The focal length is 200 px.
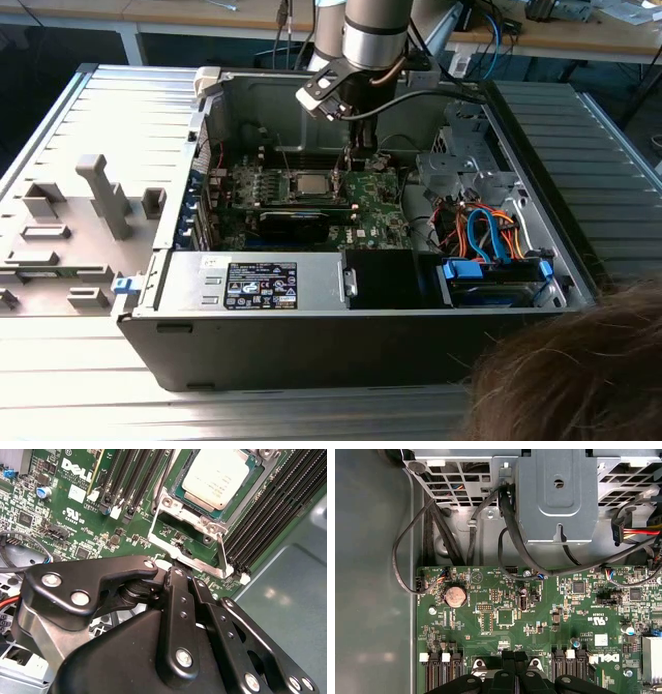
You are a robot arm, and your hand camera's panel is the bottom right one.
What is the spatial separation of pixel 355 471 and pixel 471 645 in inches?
6.53

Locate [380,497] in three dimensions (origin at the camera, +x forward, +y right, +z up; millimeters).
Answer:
(145, -86, 56)

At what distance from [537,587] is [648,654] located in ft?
0.405

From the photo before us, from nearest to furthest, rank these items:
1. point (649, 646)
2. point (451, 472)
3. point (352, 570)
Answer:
point (352, 570) < point (451, 472) < point (649, 646)

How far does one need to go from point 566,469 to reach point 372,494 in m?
0.128

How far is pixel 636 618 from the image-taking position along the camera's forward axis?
0.661 ft

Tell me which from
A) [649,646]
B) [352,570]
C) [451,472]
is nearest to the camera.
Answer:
[352,570]

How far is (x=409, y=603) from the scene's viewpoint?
19.3cm

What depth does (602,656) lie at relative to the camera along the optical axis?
201mm

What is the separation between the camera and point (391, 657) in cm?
15.8

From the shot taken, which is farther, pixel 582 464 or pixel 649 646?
pixel 649 646

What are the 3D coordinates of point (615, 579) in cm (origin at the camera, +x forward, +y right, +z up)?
(20.3, 11.8, -0.5)

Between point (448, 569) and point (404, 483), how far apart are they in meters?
0.088

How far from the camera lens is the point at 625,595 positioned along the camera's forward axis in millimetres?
202

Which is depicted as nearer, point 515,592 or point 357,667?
point 357,667

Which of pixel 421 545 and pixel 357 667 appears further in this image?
pixel 421 545

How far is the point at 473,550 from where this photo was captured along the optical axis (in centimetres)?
21.8

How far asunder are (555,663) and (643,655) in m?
0.088

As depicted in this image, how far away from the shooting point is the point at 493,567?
0.202 m

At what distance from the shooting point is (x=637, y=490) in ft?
0.563

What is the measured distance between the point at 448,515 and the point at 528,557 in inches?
4.68

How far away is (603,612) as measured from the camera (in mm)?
202

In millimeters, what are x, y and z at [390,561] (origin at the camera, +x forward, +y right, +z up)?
(158, -85, 10)
